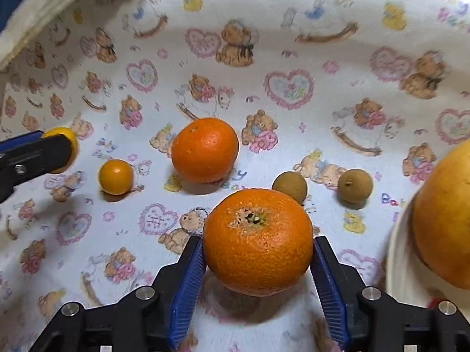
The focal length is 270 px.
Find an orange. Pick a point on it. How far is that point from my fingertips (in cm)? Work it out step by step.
Where the fingertips would meet: at (260, 246), depth ≈ 12.9 cm
Orange: at (259, 234), depth ≈ 10.0 cm
Ahead = object depth − fingertip depth = 10.0 − 12.9 = -2.9 cm
Right of the fingertips ≈ -0.1 cm
Down from the fingertips ≈ -1.3 cm
Distance = √(ahead² + right² + down²) = √((-2.9)² + (-0.1)² + (-1.3)²) = 3.2 cm
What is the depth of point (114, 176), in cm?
17.2
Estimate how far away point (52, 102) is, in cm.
25.3
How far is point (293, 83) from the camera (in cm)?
18.1
